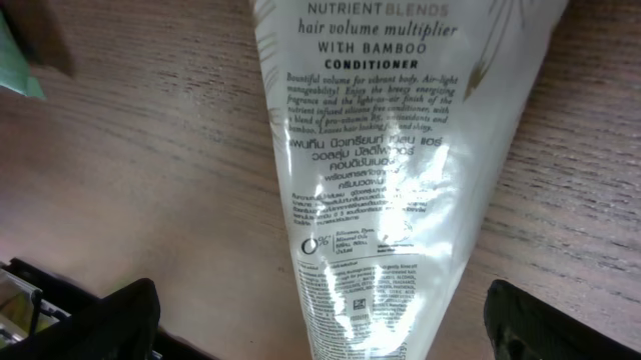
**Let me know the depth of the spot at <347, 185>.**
About 0.080 m.

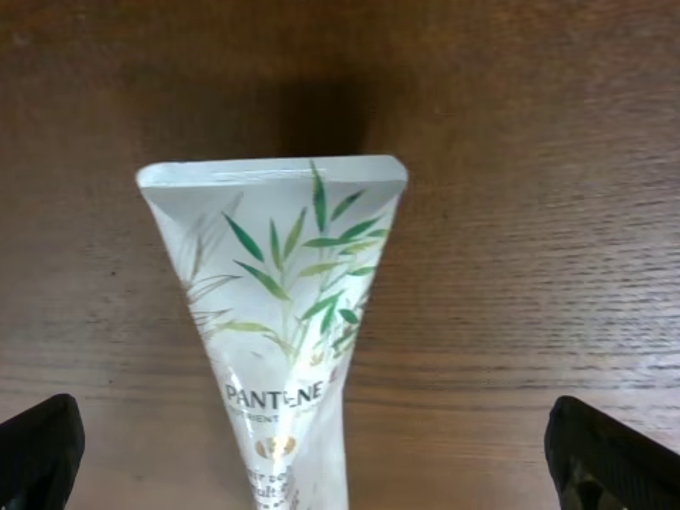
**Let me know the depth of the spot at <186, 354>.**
About 0.207 m.

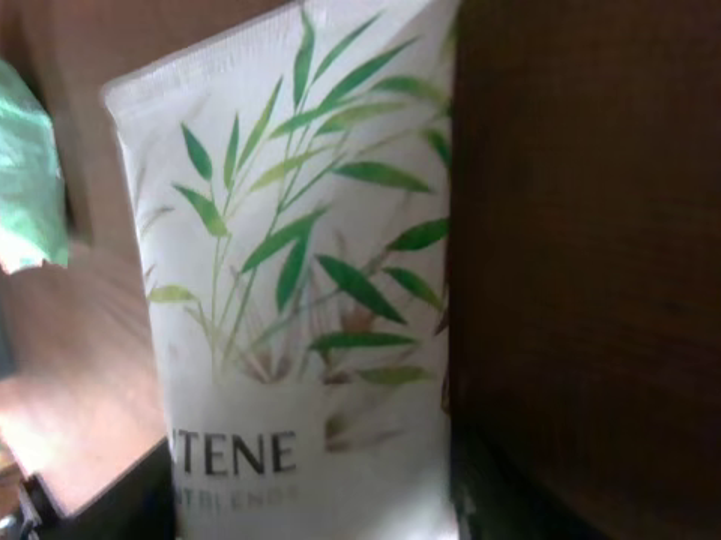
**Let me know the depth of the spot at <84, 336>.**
About 0.282 m.

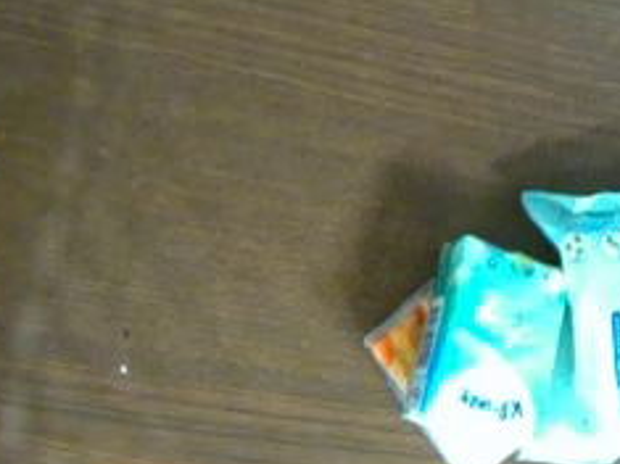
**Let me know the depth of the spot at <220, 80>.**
About 0.397 m.

